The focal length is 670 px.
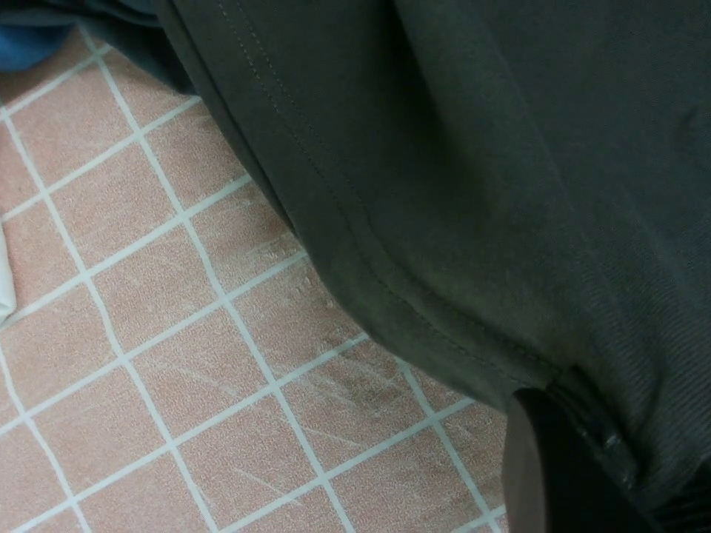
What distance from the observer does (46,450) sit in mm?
270

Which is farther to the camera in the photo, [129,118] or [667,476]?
[129,118]

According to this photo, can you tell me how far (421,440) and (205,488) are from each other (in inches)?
3.44

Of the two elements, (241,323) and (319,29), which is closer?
(319,29)

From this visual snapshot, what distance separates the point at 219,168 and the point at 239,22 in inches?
2.88

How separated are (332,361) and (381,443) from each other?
3.6cm

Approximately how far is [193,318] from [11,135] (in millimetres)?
114

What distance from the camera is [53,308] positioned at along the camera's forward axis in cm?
27.4

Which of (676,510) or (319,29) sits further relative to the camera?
(319,29)

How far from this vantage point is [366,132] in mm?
200

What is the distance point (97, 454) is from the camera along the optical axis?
0.268m

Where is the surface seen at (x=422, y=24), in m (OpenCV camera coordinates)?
(0.017, -0.063, 0.177)

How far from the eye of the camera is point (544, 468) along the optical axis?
0.093 metres

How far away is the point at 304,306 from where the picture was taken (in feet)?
0.858

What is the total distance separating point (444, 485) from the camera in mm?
250

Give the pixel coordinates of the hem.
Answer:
(401,295)

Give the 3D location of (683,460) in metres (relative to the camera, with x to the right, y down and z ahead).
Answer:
(0.046, 0.027, 0.096)

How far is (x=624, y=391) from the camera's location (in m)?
0.112
